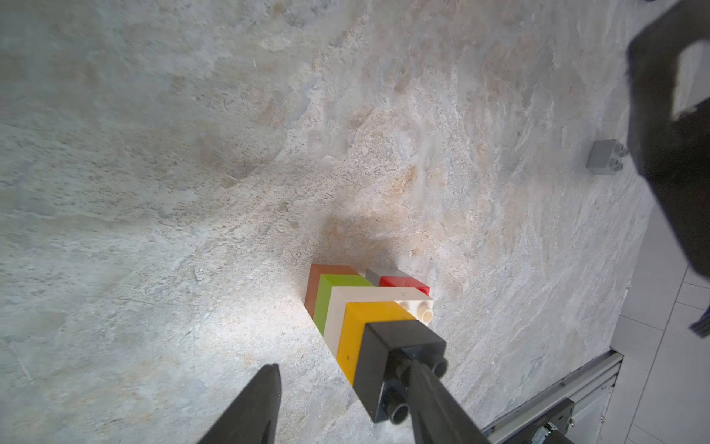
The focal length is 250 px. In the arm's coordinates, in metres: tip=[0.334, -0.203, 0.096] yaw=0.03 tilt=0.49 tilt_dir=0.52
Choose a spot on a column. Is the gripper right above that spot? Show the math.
Column: at (369, 319)
Going straight down, the gripper lands at: (292, 285)
Gap right in the image ≈ 0.018 m
Gap up in the image ≈ 0.009 m (as if seen from straight overhead; perspective puts the point's pixel below the landing spot)
Image right, in the arm's axes = (cos(yaw), sin(yaw)) = (cos(0.03), sin(0.03)) = (1.000, 0.030)
Image up, in the arm's axes = (-sin(yaw), cos(yaw)) = (-0.030, 1.000)
Move = gap right * image right + gap up * image up = 0.018 * (1.000, 0.030) + 0.009 * (-0.030, 1.000) = (0.018, 0.010) m
Target = tip + move = (0.334, -0.203) + (0.018, 0.010) = (0.352, -0.193) m
Distance to move = sqrt(0.018^2 + 0.010^2) = 0.021 m
Lined up (within 0.02 m)? 0.021 >= 0.02, so no
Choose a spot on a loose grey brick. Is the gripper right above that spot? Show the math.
Loose grey brick: at (605, 158)
Going straight down, the gripper lands at: (292, 285)
Gap right in the image ≈ 0.362 m
Gap up in the image ≈ 0.080 m
Image right, in the arm's axes = (cos(yaw), sin(yaw)) = (cos(0.03), sin(0.03)) = (1.000, 0.030)
Image up, in the arm's axes = (-sin(yaw), cos(yaw)) = (-0.030, 1.000)
Move = gap right * image right + gap up * image up = 0.362 * (1.000, 0.030) + 0.080 * (-0.030, 1.000) = (0.360, 0.091) m
Target = tip + move = (0.334, -0.203) + (0.360, 0.091) = (0.694, -0.112) m
Distance to move = sqrt(0.360^2 + 0.091^2) = 0.371 m
Lined up (within 0.02 m)? 0.371 >= 0.02, so no
